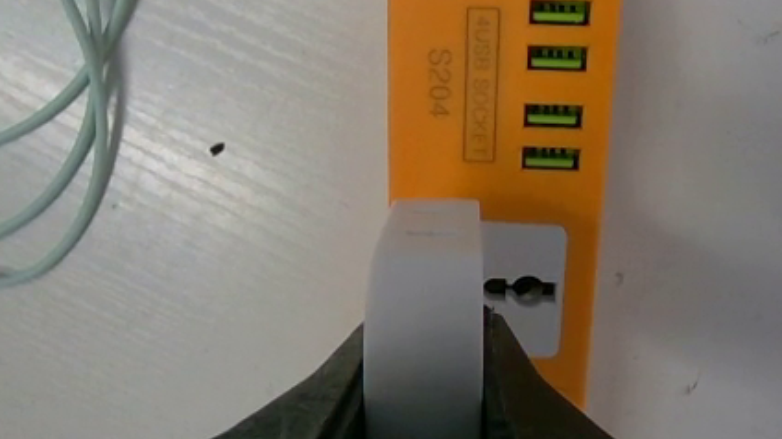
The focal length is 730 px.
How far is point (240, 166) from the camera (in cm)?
19.5
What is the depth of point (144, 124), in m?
0.19
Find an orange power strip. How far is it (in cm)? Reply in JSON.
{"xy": [502, 19], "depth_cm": 14.9}
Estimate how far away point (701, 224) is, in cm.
19.2
